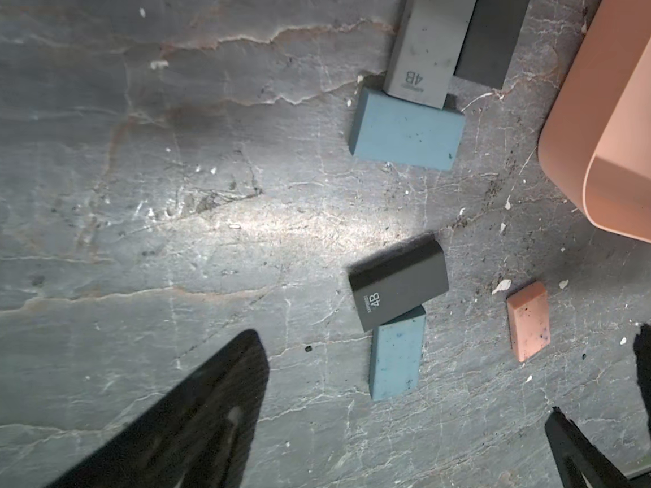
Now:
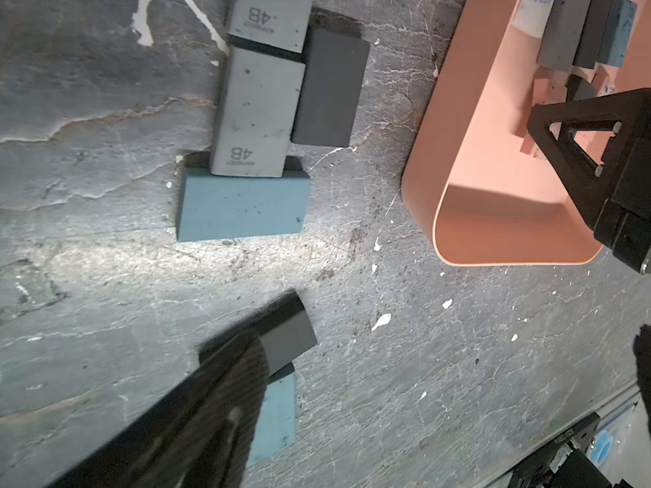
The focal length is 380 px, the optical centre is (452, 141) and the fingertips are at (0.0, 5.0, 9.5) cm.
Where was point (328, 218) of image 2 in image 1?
[469, 164]
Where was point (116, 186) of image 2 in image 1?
[310, 96]
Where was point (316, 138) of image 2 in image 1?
[475, 75]
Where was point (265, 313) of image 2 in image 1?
[406, 250]
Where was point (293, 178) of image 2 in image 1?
[451, 112]
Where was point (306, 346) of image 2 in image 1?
[435, 292]
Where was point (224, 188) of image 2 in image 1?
[395, 110]
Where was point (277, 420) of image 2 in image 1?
[405, 361]
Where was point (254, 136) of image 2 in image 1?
[426, 63]
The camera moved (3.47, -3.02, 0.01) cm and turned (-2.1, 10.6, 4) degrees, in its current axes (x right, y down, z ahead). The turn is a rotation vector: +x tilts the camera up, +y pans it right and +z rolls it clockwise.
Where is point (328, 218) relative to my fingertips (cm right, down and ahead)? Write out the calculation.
Same point in image 1: (469, 164)
Lens distortion: small
With the camera's turn undone = (469, 164) rotated by (2.1, -10.6, -4) degrees = (400, 151)
Parallax in x = 400 − 328 = 72 px
Pixels from centre = 400 − 452 = -52 px
Depth = (focal length × move right − pixels from centre × move ahead) / parallax = (380 × 3.47 − (-52) × 0.01) / 72 = (1318.6 − (-0.52)) / 72 = 1319.12 / 72 = 18.3 cm
Right of the camera ≈ -6.0 cm
Down from the camera ≈ 3.5 cm
From the fingertips = (right, down, depth) − fingertips = (-6.0, 3.5, 18.3) − (0.0, 5.0, 9.5) = (-6.0, -1.5, 8.8) cm
Between the fingers? no
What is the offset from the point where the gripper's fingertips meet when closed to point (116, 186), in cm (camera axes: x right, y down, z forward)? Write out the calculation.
Same point in image 1: (310, 96)
Lens distortion: small
With the camera's turn undone = (310, 96) rotated by (2.1, -10.6, -4) degrees = (218, 90)
Parallax in x = 218 − 116 = 102 px
Pixels from centre = 218 − 452 = -234 px
Depth = (focal length × move right − pixels from centre × move ahead) / parallax = (380 × 3.47 − (-234) × 0.01) / 102 = (1318.6 − (-2.34)) / 102 = 1320.94 / 102 = 13.0 cm
Right of the camera = (x − centre x) × depth / focal length = (116 − 452) × 13.0 / 380 = -11.5 cm
Down from the camera = (y − centre y) × depth / focal length = (186 − 141) × 13.0 / 380 = 1.5 cm
From the fingertips = (right, down, depth) − fingertips = (-11.5, 1.5, 13.0) − (0.0, 5.0, 9.5) = (-11.5, -3.5, 3.5) cm
Between the fingers? no
